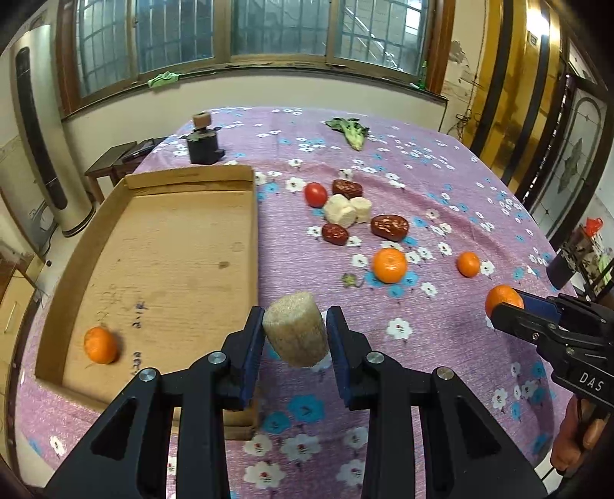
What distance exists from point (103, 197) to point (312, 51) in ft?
5.312

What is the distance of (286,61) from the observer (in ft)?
3.503

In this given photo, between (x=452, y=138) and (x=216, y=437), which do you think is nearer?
(x=216, y=437)

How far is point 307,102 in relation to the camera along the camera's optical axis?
1161 mm

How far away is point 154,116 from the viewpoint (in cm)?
112.5

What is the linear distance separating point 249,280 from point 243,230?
71 mm

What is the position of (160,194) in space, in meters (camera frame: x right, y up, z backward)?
(-0.198, 0.085, -0.302)

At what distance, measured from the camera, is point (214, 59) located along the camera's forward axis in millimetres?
1014

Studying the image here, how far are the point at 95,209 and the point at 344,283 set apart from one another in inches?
84.09

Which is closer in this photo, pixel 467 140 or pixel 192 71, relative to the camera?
pixel 192 71

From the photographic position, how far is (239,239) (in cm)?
25.9

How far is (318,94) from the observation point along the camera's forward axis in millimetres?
1122

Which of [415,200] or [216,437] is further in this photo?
[415,200]

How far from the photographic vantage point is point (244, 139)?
0.464 metres

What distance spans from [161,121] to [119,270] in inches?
56.59

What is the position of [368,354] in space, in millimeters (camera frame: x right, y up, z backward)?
(27, -38, -79)

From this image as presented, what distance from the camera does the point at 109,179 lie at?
3.580 feet

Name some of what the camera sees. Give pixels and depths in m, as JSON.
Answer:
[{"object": "beige cylindrical chunk", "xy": [296, 333], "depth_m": 0.105}]
